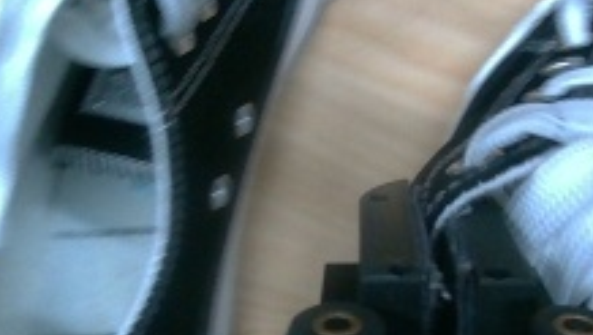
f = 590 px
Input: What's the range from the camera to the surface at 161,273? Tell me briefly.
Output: The surface at 161,273 appears at a camera distance of 12.9 centimeters.
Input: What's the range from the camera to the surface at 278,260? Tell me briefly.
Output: The surface at 278,260 appears at a camera distance of 18.8 centimeters.
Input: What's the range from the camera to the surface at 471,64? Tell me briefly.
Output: The surface at 471,64 appears at a camera distance of 20.7 centimeters.
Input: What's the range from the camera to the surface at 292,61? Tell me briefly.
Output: The surface at 292,61 appears at a camera distance of 21.3 centimeters.
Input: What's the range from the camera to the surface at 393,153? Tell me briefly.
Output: The surface at 393,153 appears at a camera distance of 19.8 centimeters.
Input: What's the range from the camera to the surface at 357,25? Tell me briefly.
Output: The surface at 357,25 appears at a camera distance of 21.9 centimeters.
